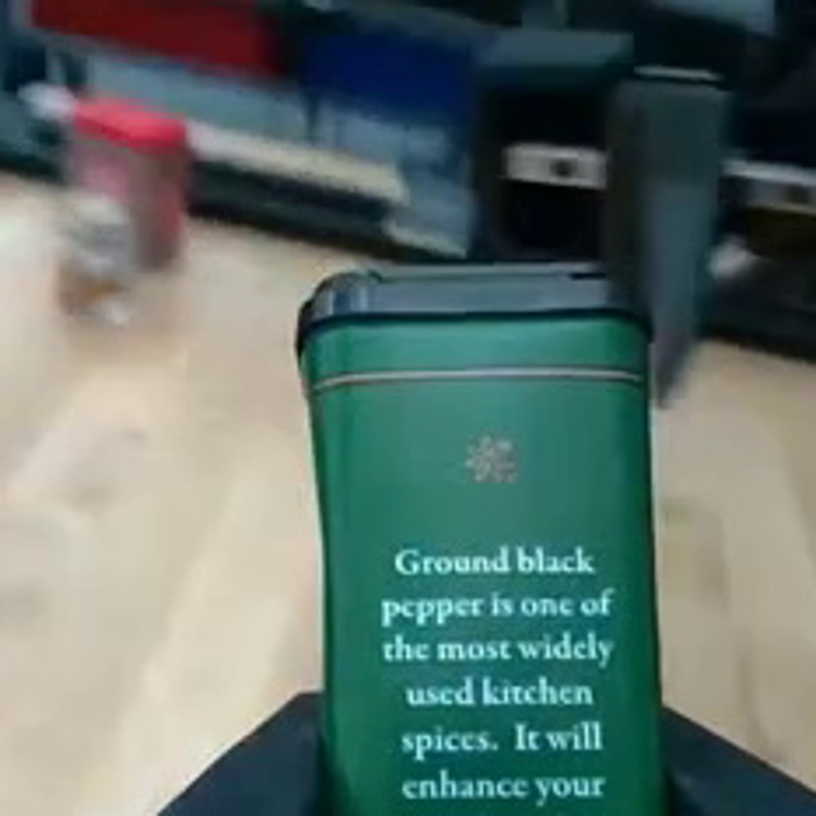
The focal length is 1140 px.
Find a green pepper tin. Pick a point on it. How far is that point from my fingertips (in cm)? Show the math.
Where the fingertips would meet: at (468, 763), depth ≈ 11.0 cm
Green pepper tin: at (485, 730), depth ≈ 8.6 cm
Forward = object depth - fingertip depth = 8.6 - 11.0 = -2.4 cm
Right of the fingertips ≈ -0.1 cm
Down from the fingertips ≈ -0.7 cm
Straight-line distance = √(forward² + right² + down²) = √((-2.4)² + (-0.1)² + (-0.7)²) = 2.5 cm
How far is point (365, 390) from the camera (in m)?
0.09
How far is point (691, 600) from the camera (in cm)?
51.5
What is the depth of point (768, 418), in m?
0.67
